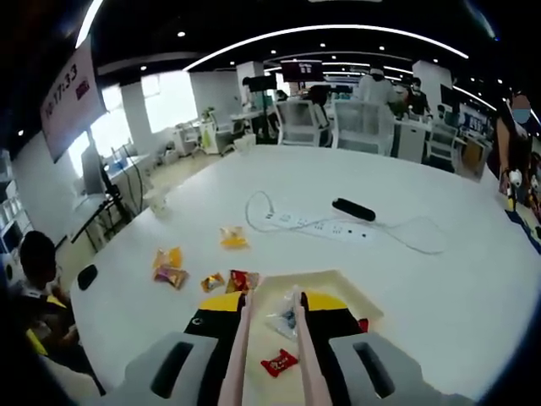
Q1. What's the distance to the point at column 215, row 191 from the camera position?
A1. approximately 60.8 centimeters

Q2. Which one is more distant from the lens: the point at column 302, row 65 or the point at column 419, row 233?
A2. the point at column 302, row 65

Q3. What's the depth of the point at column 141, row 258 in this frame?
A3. approximately 36.7 centimeters

